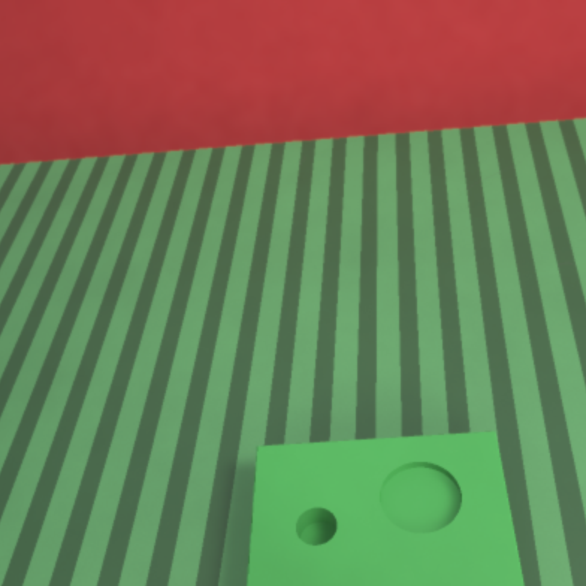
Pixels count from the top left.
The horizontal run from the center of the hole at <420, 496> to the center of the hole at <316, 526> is 3 cm.
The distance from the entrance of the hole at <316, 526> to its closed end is 1 cm.
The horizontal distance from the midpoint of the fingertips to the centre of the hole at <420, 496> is 8 cm.
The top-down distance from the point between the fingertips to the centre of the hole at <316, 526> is 6 cm.
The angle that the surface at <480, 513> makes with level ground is 0°.
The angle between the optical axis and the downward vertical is 47°.
